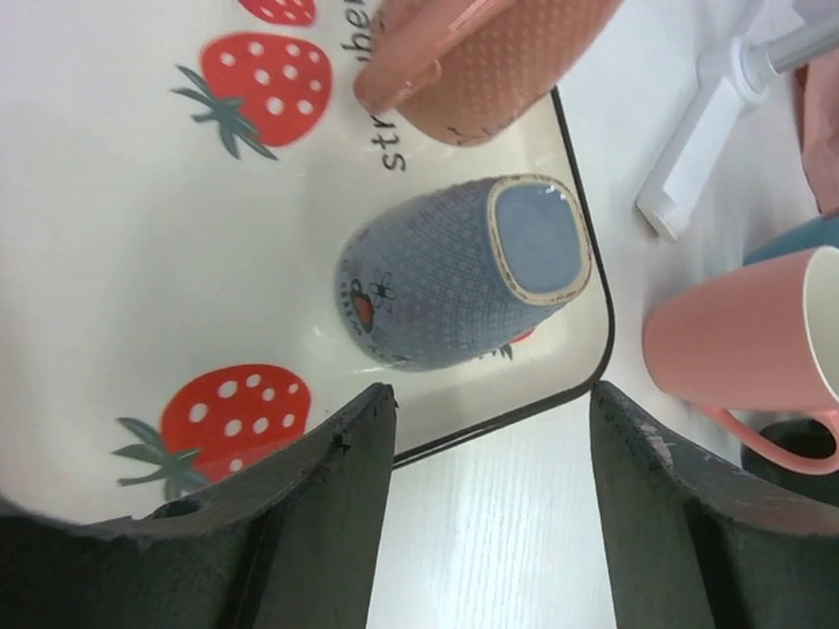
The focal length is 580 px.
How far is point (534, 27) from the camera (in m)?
0.216
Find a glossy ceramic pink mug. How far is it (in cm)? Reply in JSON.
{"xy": [763, 341], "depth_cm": 27.4}
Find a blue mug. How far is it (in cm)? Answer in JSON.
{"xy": [467, 264], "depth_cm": 17.7}
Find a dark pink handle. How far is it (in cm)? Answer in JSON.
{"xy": [807, 466], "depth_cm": 30.8}
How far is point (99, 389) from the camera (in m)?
0.180
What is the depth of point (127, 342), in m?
0.186
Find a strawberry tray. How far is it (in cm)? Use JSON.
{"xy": [160, 160], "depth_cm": 20.1}
